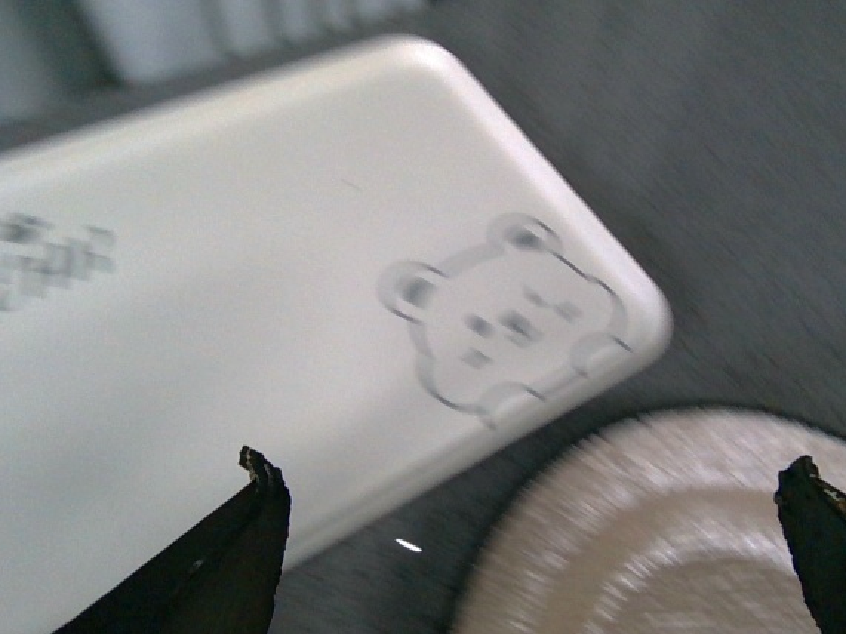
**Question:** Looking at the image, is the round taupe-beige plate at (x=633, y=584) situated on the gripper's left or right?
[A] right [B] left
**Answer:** A

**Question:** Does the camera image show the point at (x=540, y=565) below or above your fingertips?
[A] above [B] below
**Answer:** B

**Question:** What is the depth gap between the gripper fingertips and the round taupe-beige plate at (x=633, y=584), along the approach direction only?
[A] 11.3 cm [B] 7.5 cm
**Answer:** B

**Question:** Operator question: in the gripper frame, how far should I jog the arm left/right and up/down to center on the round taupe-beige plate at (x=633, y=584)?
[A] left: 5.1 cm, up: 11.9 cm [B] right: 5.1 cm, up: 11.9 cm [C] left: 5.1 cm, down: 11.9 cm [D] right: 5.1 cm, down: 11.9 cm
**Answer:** D

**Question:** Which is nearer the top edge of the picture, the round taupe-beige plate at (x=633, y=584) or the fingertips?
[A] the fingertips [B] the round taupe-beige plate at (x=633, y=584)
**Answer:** A

